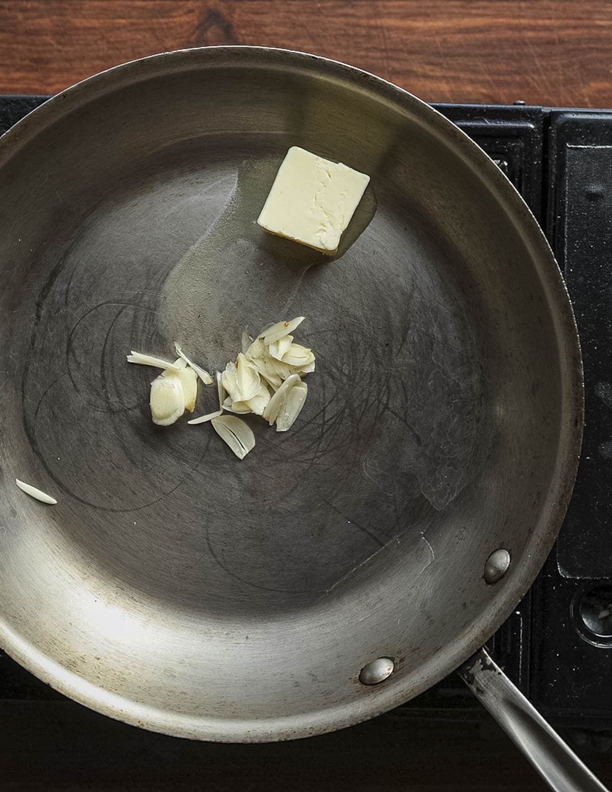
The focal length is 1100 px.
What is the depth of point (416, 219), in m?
0.47
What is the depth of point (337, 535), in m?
0.47
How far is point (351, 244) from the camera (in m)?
0.47
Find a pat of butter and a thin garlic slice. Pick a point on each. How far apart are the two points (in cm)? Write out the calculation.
Pat of butter: at (312, 200), depth ≈ 44.8 cm
Thin garlic slice: at (167, 399), depth ≈ 45.5 cm
Difference in the image plane ≈ 10.1 cm
Depth difference = 45.5 - 44.8 = 0.7 cm
Distance = √(difference in the image plane² + depth difference²) = √(10.1² + 0.7²) = 10.1 cm
